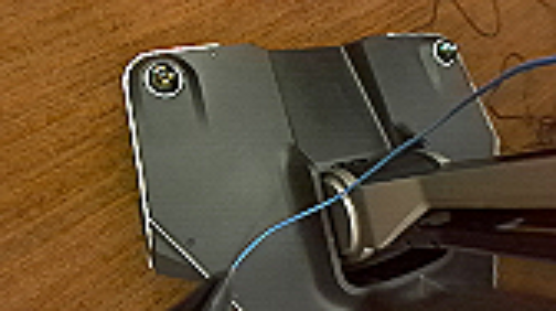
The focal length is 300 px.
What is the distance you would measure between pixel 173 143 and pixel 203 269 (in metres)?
0.17

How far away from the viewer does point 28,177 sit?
623 millimetres

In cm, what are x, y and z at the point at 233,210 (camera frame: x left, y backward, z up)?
(6.1, -41.3, -7.5)

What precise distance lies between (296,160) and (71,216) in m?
0.53

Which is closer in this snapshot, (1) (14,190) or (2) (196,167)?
(2) (196,167)

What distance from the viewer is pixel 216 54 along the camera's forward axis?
1.557 ft

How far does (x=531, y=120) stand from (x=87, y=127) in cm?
127.2

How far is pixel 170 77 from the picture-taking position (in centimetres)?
43.6

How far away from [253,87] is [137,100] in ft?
0.56

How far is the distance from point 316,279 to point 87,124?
21.41 inches

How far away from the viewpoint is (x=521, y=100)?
980 mm

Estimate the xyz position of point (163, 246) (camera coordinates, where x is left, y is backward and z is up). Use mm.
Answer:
(147, -387, -117)

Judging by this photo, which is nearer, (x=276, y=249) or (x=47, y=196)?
(x=276, y=249)

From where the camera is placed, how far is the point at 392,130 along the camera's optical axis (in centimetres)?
54.1

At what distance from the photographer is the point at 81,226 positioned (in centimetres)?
65.2

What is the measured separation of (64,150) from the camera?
2.016 ft

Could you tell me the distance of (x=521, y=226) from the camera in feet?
0.78

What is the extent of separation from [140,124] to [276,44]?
0.30m

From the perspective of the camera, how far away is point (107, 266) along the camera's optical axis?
0.64 meters

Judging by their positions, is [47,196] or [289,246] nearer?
[289,246]

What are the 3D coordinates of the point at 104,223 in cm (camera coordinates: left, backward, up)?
(37.9, -65.5, -14.8)
